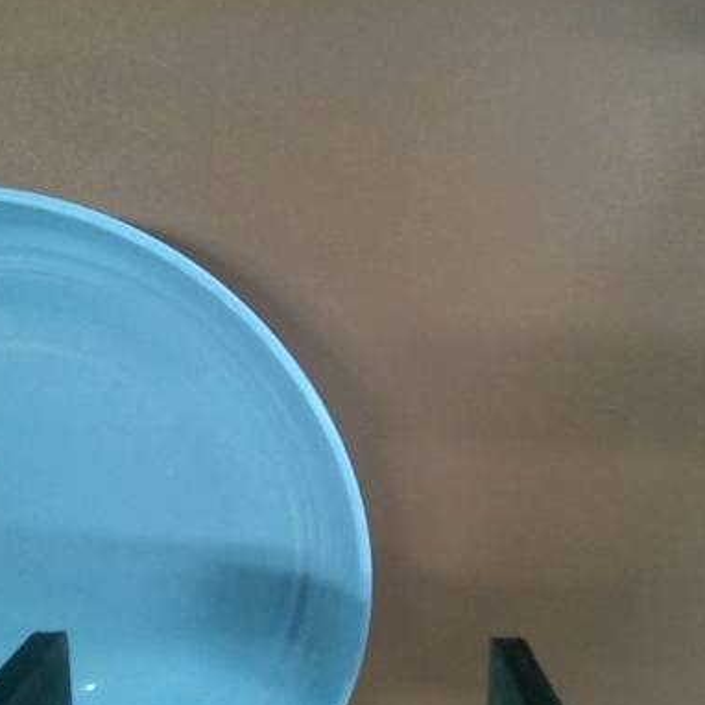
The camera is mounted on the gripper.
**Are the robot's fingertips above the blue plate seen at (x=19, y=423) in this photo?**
No.

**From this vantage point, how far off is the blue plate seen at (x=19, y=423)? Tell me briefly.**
The blue plate sits about 19.8 centimeters away.

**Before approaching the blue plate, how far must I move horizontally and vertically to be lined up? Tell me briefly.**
Adjust 7.6 centimeters to the left and 4.7 centimeters up.

